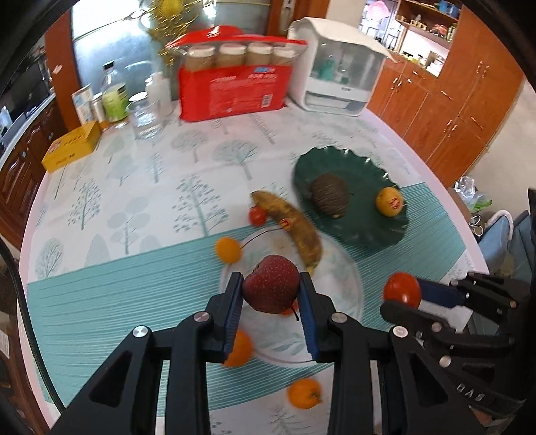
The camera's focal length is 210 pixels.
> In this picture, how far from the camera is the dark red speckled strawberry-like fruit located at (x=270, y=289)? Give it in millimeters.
100
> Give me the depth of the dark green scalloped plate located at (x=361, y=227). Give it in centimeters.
32.5
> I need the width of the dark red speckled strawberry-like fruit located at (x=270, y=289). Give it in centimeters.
3.3
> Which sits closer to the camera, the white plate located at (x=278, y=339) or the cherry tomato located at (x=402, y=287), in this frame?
cherry tomato
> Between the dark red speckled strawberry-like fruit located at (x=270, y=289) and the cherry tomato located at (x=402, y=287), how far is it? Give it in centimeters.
9.8
